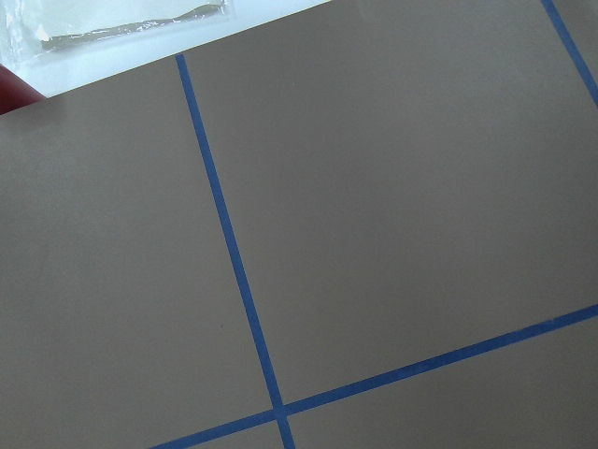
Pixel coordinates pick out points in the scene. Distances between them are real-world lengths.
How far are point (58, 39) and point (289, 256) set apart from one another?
49.0cm

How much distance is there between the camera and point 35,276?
1.517 feet

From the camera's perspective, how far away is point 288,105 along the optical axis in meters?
0.47

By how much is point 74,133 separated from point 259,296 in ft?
0.93

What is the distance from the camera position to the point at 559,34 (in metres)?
0.46

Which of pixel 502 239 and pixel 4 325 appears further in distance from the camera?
pixel 4 325

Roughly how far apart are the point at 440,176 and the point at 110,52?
1.593ft

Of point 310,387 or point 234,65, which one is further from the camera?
point 234,65

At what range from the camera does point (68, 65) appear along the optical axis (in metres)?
0.62

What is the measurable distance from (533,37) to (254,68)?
11.88 inches

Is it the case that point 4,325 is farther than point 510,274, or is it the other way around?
point 4,325

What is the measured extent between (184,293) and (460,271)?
27.5cm

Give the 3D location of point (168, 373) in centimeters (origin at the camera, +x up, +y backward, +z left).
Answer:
(-14.5, -42.9, 12.9)

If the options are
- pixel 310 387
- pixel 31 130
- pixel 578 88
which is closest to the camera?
pixel 310 387

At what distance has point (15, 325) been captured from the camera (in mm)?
454

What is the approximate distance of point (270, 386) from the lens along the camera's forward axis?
16.44 inches

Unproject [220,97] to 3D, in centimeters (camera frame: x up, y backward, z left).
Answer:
(14.4, -48.3, 8.8)

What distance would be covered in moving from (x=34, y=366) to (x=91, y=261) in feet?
0.39

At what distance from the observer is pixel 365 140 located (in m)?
0.46

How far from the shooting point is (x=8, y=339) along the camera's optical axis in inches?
17.78

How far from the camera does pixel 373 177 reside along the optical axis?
44.9 centimetres

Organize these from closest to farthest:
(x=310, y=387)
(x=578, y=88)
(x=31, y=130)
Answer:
(x=310, y=387)
(x=578, y=88)
(x=31, y=130)

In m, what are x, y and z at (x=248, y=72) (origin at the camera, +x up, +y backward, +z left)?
(0.173, -0.486, 0.057)
